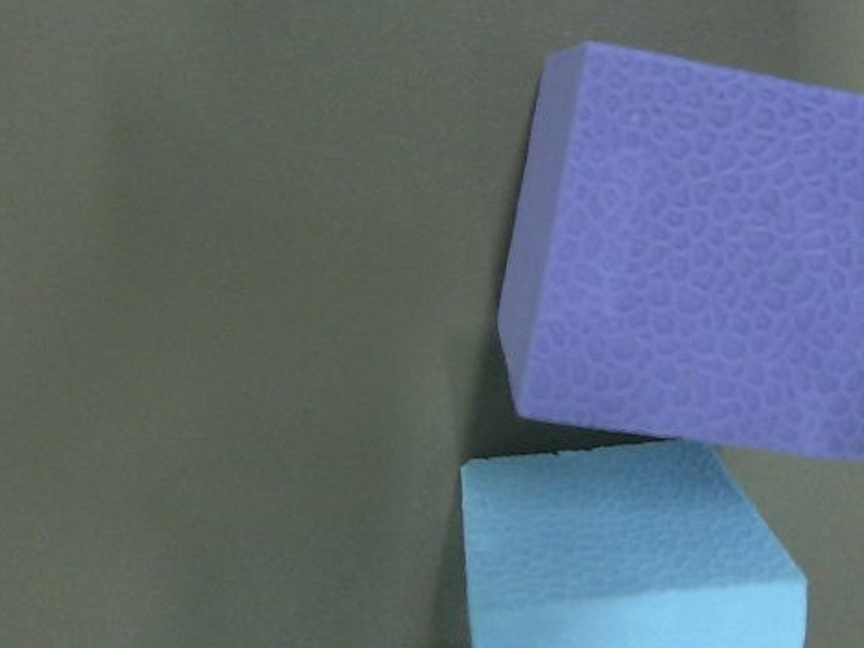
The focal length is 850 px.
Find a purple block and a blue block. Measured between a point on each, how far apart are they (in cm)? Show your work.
Purple block: pixel (726, 277), depth: about 13.5 cm
Blue block: pixel (616, 571), depth: about 15.1 cm
Difference across the image: about 5.6 cm
Depth difference = 15.1 - 13.5 = 1.6 cm
Straight-line distance = sqrt(difference across the image^2 + depth difference^2) = sqrt(5.6^2 + 1.6^2) = 5.8 cm
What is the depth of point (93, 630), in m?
0.20
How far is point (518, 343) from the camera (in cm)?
14.6
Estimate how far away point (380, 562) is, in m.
0.20
